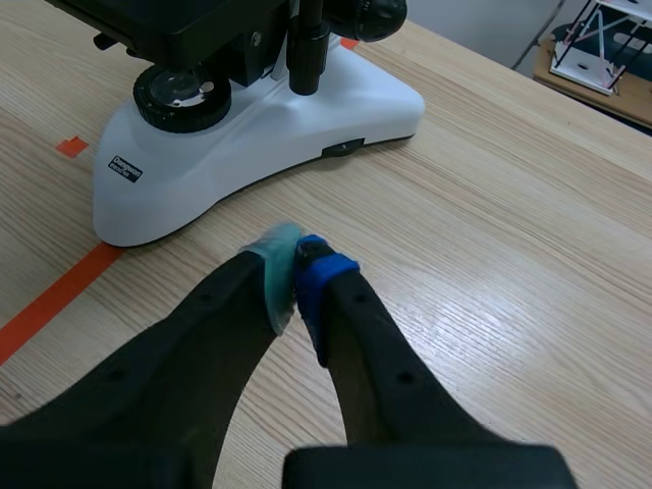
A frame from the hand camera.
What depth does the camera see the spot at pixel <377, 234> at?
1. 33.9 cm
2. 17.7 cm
1
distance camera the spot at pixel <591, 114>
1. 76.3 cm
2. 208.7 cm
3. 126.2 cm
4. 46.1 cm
4
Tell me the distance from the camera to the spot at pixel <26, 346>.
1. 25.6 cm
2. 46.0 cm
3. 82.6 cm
1
